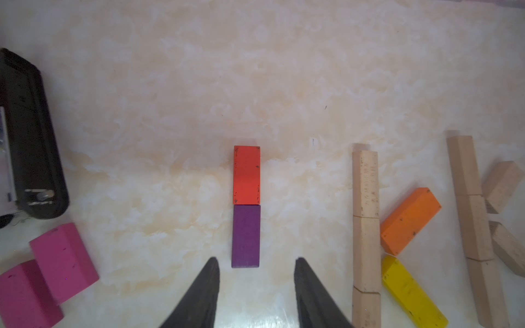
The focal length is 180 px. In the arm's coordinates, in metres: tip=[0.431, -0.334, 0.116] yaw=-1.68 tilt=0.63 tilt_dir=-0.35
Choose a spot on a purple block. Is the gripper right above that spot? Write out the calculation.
Purple block: pixel (247, 213)
Going straight down, the gripper lands at: (241, 228)
Error right in the image ≈ 0.006 m
Error up in the image ≈ 0.015 m
Image right, in the arm's axes = (cos(yaw), sin(yaw)) = (cos(-1.68), sin(-1.68)) = (-0.109, -0.994)
Image up, in the arm's axes = (-sin(yaw), cos(yaw)) = (0.994, -0.109)
Move = error right · image right + error up · image up = 0.006 · (-0.109, -0.994) + 0.015 · (0.994, -0.109) = (0.014, -0.008) m
New position = tip + move = (0.431, -0.334) + (0.014, -0.008) = (0.445, -0.342) m
Distance to move = √(0.014² + (-0.008)²) = 0.016 m
Lined up (within 0.02 m)? 0.016 < 0.02, so yes
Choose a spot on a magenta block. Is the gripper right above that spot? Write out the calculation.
Magenta block: pixel (64, 262)
Going straight down, the gripper lands at: (241, 228)
Error right in the image ≈ -0.160 m
Error up in the image ≈ -0.023 m
Image right, in the arm's axes = (cos(yaw), sin(yaw)) = (cos(-1.68), sin(-1.68)) = (-0.109, -0.994)
Image up, in the arm's axes = (-sin(yaw), cos(yaw)) = (0.994, -0.109)
Move = error right · image right + error up · image up = -0.160 · (-0.109, -0.994) + (-0.023) · (0.994, -0.109) = (-0.005, 0.162) m
New position = tip + move = (0.431, -0.334) + (-0.005, 0.162) = (0.426, -0.172) m
Distance to move = √((-0.005)² + 0.162²) = 0.162 m
Lined up (within 0.02 m)? 0.162 ≥ 0.02, so no
